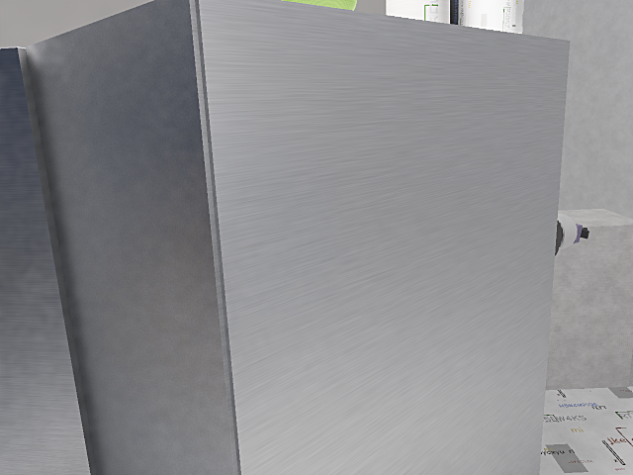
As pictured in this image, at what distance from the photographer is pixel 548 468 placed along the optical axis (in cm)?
89.7

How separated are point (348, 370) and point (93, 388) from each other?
26.9 centimetres

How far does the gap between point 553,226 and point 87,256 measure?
20.46 inches

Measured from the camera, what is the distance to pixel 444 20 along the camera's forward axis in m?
0.515

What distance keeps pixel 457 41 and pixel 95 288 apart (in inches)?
14.56

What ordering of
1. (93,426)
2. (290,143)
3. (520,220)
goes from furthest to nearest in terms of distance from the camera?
(520,220) → (93,426) → (290,143)

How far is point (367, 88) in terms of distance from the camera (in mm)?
364

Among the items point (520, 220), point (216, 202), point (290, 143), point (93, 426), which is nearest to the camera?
point (216, 202)

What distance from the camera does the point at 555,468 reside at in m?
0.897

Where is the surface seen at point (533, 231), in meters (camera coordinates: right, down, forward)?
(0.248, -0.007, 0.595)

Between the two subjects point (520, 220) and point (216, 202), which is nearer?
point (216, 202)

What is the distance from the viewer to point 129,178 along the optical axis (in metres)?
0.357

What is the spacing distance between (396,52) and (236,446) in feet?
0.959

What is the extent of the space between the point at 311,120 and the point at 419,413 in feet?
0.963

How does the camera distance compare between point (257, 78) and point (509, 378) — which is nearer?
point (257, 78)

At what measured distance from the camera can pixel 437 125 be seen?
431 mm

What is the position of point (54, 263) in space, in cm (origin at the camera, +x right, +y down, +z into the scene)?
(-24.5, 2.5, 48.9)

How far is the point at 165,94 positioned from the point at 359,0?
161.03 inches

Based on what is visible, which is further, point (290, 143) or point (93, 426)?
point (93, 426)

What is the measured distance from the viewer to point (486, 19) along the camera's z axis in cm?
54.0

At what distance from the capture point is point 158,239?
0.344 metres

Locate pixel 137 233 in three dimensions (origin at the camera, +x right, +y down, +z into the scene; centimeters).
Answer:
(-12.5, -0.3, 36.4)

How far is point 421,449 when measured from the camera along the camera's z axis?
1.605 ft
